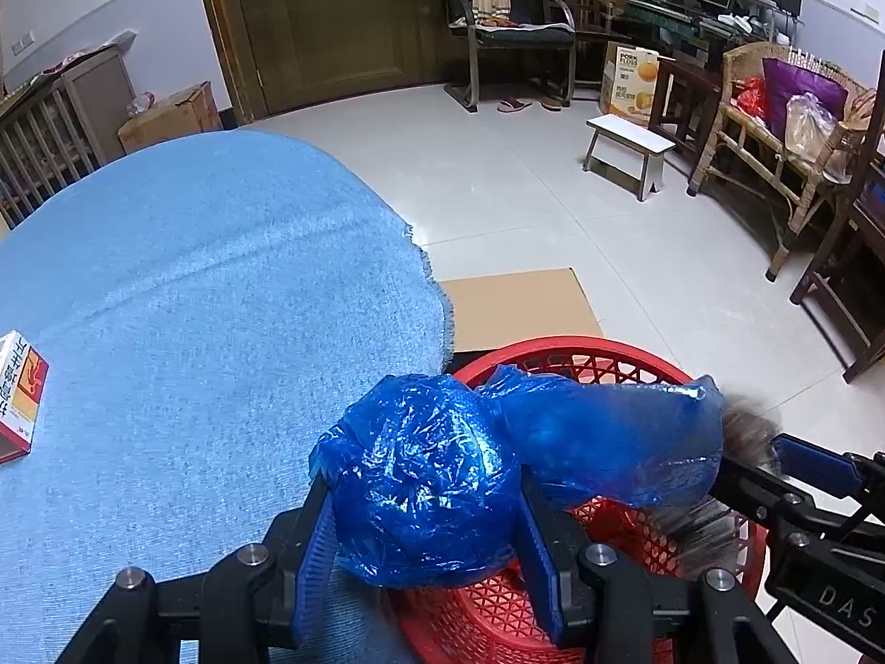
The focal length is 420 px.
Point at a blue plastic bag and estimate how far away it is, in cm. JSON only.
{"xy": [419, 467], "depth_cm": 9.3}
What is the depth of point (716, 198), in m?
1.29
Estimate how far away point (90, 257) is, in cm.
30.4
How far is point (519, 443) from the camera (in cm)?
10.3
